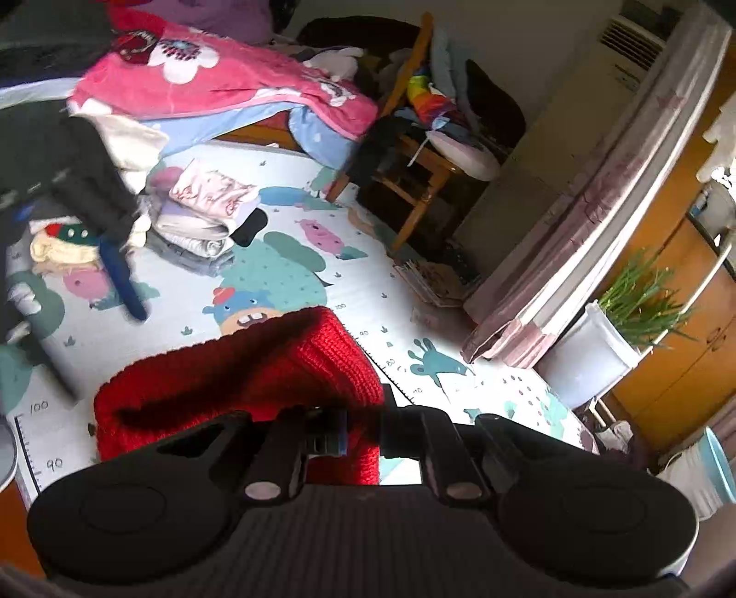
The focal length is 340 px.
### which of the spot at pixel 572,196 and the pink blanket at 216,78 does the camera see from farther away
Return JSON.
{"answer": "spot at pixel 572,196"}

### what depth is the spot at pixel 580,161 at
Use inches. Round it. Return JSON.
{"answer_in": 43}

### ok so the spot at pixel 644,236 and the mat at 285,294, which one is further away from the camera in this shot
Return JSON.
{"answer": "spot at pixel 644,236"}

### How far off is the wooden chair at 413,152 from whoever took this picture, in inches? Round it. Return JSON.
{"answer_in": 44}

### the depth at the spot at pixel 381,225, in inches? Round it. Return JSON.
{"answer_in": 58}

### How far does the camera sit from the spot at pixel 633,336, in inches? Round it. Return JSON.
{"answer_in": 42}

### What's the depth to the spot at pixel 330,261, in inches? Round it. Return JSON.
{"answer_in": 42}

